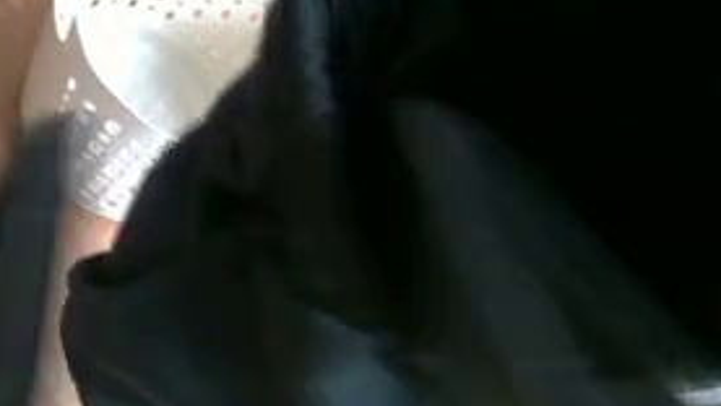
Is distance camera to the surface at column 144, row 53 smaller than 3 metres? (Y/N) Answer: Y
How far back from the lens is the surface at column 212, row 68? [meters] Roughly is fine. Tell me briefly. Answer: Depth: 1.3 metres.
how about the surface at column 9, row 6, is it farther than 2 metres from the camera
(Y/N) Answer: N
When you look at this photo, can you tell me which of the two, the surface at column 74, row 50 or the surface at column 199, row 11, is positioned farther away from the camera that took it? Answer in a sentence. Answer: The surface at column 199, row 11 is farther.
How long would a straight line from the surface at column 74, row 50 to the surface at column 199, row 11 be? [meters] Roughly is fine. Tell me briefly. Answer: Around 0.4 metres, point to point.
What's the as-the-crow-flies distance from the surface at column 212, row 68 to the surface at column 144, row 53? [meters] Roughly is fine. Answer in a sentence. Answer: I get 0.1 metres.
